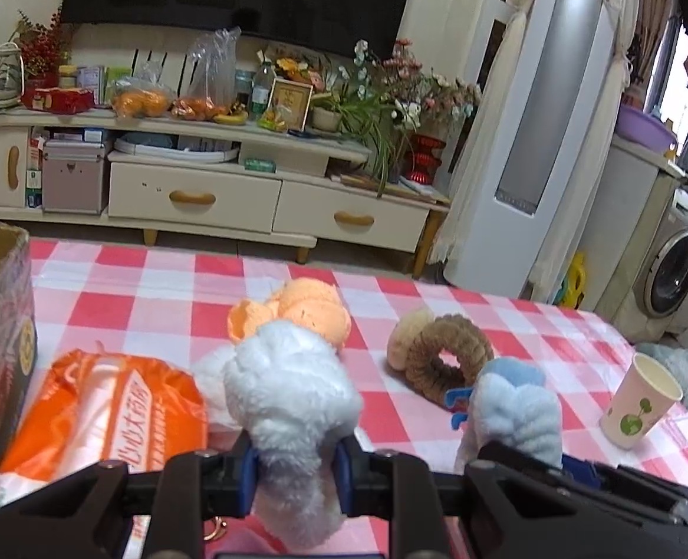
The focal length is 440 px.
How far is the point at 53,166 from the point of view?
108.5 cm

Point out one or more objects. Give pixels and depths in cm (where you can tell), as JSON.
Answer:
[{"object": "white fluffy band", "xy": [290, 407]}, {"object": "brown ring band", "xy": [450, 360]}, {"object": "checked table", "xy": [137, 295], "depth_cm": 36.7}, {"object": "orange plastic package", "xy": [108, 413], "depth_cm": 16.5}, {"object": "TV cabinet", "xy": [196, 195], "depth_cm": 126.7}]

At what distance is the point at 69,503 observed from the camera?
0.07 metres

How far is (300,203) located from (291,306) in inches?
43.48

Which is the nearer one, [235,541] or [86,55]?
[235,541]

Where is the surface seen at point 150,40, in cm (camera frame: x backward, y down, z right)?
(-125.7, -85.2, -63.7)

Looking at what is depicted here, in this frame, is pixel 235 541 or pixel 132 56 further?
pixel 132 56

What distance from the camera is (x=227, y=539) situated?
195mm

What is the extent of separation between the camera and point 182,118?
118.8 centimetres

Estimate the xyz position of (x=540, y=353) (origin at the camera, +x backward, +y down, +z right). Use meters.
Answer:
(-0.487, 0.082, 0.237)

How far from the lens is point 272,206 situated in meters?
1.36

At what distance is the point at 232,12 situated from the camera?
4.108 feet

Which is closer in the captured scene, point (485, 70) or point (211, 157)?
point (211, 157)

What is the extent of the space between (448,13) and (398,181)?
73.4cm

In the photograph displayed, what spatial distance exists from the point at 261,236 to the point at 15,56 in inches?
42.62

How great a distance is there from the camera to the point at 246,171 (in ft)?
4.23

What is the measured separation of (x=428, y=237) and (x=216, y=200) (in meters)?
0.75

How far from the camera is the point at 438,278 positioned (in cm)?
166.8
